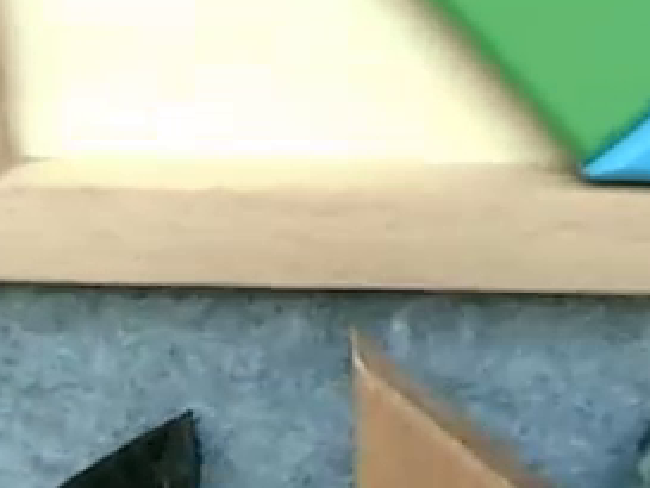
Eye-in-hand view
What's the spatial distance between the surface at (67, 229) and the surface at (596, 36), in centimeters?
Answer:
5.0cm
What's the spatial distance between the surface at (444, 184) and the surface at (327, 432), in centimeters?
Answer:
3.3cm
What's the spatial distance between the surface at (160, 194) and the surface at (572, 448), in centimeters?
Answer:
5.4cm
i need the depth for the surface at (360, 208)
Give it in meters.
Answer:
0.102m
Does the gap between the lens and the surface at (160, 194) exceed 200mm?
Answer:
No
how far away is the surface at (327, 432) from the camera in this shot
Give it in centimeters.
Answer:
11.7cm
